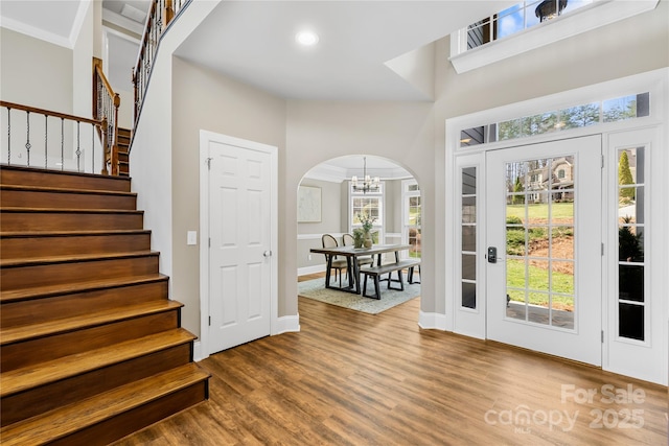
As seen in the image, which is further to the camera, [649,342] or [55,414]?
[649,342]

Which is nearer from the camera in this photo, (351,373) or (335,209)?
(351,373)

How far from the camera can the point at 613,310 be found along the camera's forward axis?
8.78 ft

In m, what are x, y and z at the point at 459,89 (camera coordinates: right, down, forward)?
(1.42, -1.52, 3.53)

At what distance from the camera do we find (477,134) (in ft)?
11.4

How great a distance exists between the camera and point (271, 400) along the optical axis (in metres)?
2.28

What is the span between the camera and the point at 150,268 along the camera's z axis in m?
2.88

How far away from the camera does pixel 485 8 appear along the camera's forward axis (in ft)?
7.03

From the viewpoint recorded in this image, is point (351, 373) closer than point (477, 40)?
Yes

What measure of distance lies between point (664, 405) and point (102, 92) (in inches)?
276

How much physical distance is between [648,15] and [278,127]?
3.39 metres

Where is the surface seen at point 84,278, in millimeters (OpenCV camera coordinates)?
(-2000, 443, 2490)

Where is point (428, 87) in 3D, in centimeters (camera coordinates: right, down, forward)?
(108, -157, 359)

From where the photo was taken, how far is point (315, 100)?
12.3ft

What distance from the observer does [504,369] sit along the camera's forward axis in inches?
108

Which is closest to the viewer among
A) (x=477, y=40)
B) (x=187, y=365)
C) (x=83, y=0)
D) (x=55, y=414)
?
(x=55, y=414)

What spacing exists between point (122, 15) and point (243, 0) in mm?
5387

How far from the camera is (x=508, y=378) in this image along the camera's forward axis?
8.50 ft

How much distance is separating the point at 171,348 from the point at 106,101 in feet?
13.4

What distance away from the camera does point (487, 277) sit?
3365mm

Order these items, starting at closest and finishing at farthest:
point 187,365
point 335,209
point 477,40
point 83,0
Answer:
1. point 187,365
2. point 477,40
3. point 83,0
4. point 335,209

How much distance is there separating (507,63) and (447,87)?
624mm

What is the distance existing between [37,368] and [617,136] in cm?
456
